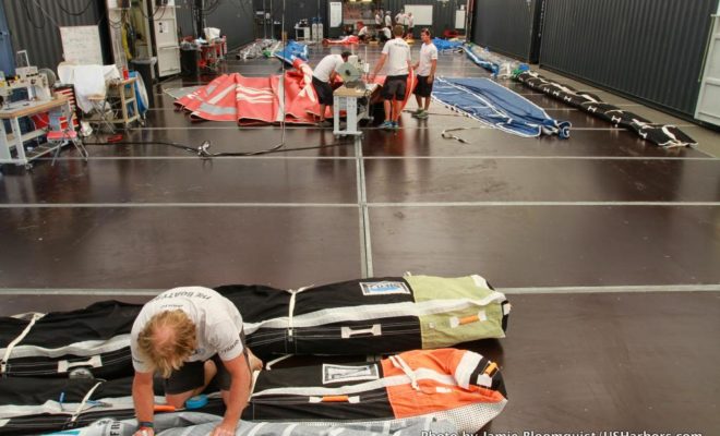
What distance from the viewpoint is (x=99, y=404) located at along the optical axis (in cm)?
252

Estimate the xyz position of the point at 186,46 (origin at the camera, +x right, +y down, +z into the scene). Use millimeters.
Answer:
(-4721, -4662, 14469)

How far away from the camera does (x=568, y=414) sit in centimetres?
265

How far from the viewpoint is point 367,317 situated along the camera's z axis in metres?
3.07

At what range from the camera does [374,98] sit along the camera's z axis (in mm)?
9164

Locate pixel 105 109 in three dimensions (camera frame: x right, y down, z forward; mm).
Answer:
(-4083, -1740, 8547)

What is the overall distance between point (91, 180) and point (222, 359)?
191 inches

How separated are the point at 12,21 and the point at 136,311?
6.78 meters

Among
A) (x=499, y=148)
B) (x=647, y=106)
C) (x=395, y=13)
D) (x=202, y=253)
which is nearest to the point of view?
(x=202, y=253)

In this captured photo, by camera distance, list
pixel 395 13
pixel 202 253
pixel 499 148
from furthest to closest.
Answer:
pixel 395 13, pixel 499 148, pixel 202 253

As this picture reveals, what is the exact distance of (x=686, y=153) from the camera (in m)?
7.30

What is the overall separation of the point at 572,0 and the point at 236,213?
1268cm

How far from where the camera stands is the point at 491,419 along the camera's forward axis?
2.55m

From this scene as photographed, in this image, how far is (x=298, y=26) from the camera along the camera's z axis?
28.1 m

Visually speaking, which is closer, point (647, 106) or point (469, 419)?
point (469, 419)

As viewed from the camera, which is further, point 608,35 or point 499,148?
point 608,35

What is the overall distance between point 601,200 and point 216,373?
454 centimetres

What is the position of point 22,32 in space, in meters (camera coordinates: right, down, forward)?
(-5.06, -2.79, 7.98)

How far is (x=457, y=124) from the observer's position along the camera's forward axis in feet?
29.9

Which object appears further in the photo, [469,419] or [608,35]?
[608,35]

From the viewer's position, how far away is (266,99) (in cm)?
984

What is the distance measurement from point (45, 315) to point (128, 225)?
1.99 m

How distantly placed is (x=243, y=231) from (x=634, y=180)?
451 centimetres
